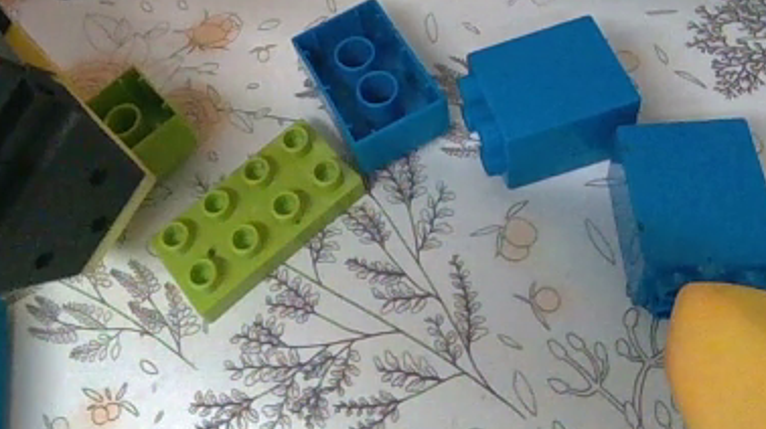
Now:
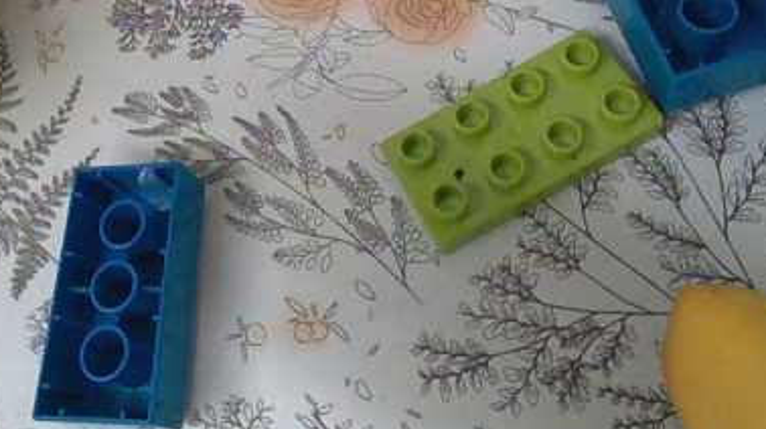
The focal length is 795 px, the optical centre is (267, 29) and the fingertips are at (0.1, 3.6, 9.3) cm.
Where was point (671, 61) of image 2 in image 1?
[353, 132]
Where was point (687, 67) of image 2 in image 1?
[364, 135]
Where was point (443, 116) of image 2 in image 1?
[196, 207]
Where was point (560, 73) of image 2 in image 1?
[281, 156]
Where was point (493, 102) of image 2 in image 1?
[232, 188]
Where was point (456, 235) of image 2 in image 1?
[214, 303]
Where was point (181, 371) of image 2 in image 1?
out of view
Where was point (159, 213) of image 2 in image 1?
out of view
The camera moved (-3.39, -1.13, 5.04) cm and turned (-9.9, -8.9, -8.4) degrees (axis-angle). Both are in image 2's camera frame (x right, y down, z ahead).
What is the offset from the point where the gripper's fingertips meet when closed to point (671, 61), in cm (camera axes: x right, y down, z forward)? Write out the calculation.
Same point in image 1: (353, 132)
Lens distortion: small
Corrected for the turn = (353, 132) rotated by (9.9, 8.9, 8.4) degrees = (473, 16)
Disparity in x = 473 - 671 = -198 px
Pixels from centre = 473 - 267 = 206 px
Depth = (focal length * move right - pixels from centre * move ahead) / disparity = (795 * (-3.39) - 206 * 5.04) / (-198) = (-2695.05 - 1038.24) / (-198) = -3733.29 / (-198) = 18.9 cm
Right of the camera = (x - centre x) * depth / focal length = (671 - 267) * 18.9 / 795 = 9.6 cm
Down from the camera = (y - centre y) * depth / focal length = (61 - 29) * 18.9 / 795 = 0.8 cm
From the fingertips = (right, down, depth) - fingertips = (9.6, 0.8, 18.9) - (0.1, 3.6, 9.3) = (9.5, -2.8, 9.6) cm
Between the fingers? no
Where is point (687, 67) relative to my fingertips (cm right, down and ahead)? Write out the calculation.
Same point in image 1: (364, 135)
Lens distortion: small
Corrected for the turn = (364, 135) rotated by (9.9, 8.9, 8.4) degrees = (484, 21)
Disparity in x = 484 - 687 = -203 px
Pixels from centre = 484 - 267 = 217 px
Depth = (focal length * move right - pixels from centre * move ahead) / disparity = (795 * (-3.39) - 217 * 5.04) / (-203) = (-2695.05 - 1093.68) / (-203) = -3788.73 / (-203) = 18.7 cm
Right of the camera = (x - centre x) * depth / focal length = (687 - 267) * 18.7 / 795 = 9.9 cm
Down from the camera = (y - centre y) * depth / focal length = (67 - 29) * 18.7 / 795 = 0.9 cm
From the fingertips = (right, down, depth) - fingertips = (9.9, 0.9, 18.7) - (0.1, 3.6, 9.3) = (9.8, -2.7, 9.4) cm
Between the fingers? no
